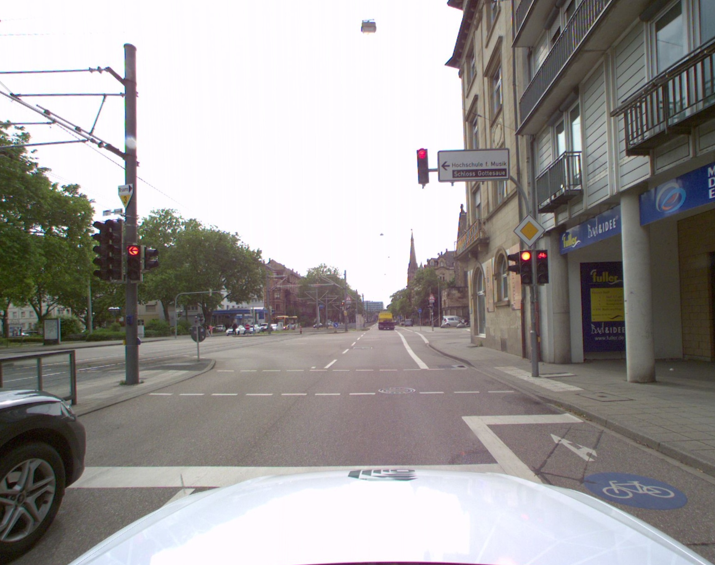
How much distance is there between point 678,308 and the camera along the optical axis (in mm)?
11659

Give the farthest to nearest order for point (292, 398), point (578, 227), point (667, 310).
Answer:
1. point (667, 310)
2. point (578, 227)
3. point (292, 398)

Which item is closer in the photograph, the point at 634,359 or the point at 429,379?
the point at 634,359

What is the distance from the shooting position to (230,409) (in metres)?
6.81

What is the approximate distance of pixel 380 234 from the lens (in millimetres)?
37596

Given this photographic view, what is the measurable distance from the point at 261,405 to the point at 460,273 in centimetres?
7455

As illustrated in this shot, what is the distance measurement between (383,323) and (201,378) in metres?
49.6

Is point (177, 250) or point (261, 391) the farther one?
point (177, 250)

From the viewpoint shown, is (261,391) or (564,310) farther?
(564,310)

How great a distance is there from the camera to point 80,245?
3989 centimetres

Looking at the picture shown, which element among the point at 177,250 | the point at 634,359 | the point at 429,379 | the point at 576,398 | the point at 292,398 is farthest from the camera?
the point at 177,250

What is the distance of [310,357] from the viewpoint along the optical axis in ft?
54.6

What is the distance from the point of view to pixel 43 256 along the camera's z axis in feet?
115

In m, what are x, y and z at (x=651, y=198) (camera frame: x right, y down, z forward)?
(5.71, -1.59, 7.83)

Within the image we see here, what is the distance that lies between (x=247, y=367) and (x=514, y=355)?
899cm

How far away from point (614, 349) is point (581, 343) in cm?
103

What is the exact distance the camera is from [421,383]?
9.11 metres

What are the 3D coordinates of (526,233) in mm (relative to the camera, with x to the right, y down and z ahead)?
(4154, -1162, 9999)

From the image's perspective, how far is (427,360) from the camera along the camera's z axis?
14942 mm

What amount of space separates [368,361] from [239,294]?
6613 centimetres

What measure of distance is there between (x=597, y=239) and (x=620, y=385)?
372 cm

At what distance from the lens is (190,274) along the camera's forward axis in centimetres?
6867

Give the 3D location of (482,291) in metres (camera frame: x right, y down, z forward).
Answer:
(6.13, 0.47, 19.74)
